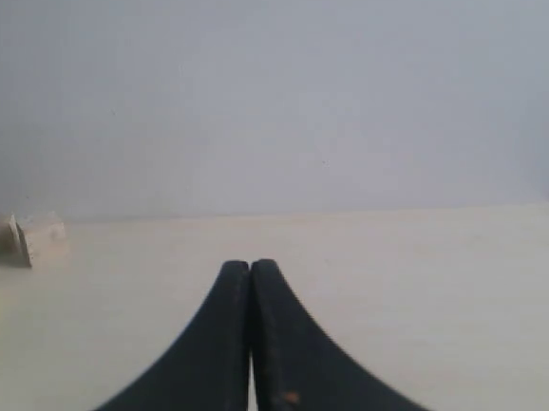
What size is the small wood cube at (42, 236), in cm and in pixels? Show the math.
Physical span ≈ 6.2 cm
Opposite edges: (37, 216), (48, 261)
Span in the image = √((48 − 37)² + (261 − 216)²) = 46 px
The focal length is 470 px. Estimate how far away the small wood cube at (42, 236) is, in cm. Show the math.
Depth = focal length × physical span ÷ span in the image = 470 × 6.2 ÷ 46 = 63.3 cm
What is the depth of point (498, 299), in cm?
49.0
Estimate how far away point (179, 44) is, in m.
0.638
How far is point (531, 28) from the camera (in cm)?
61.7
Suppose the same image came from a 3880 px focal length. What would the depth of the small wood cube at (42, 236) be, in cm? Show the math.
Depth = focal length × physical span ÷ span in the image = 3880 × 6.2 ÷ 46 = 523.0 cm
